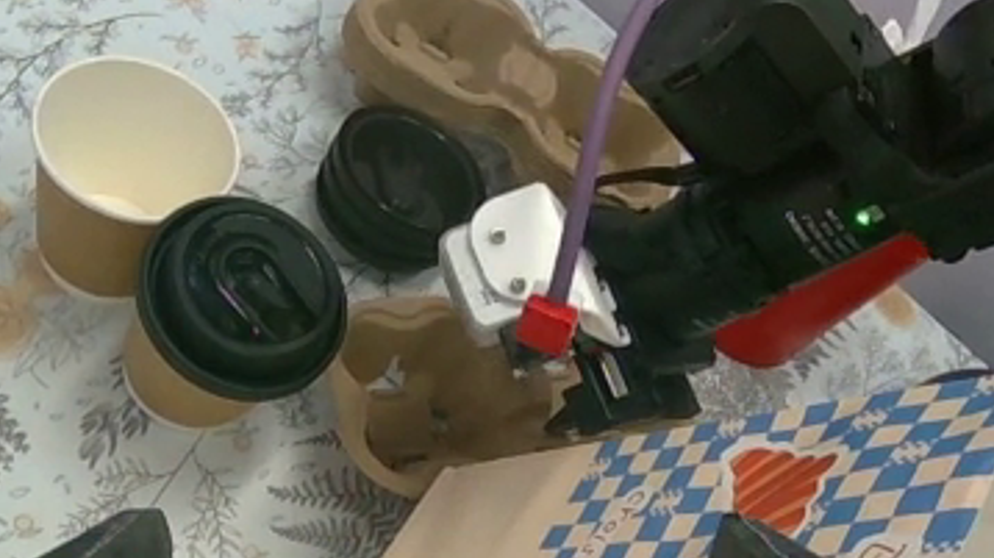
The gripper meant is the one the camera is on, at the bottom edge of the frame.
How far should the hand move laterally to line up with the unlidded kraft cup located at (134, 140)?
Looks like 14.0 cm left.
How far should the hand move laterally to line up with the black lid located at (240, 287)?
Looks like 8.4 cm left.
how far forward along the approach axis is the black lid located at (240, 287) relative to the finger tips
Still 23.3 cm.
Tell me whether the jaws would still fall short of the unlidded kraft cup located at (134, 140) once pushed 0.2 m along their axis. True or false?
true
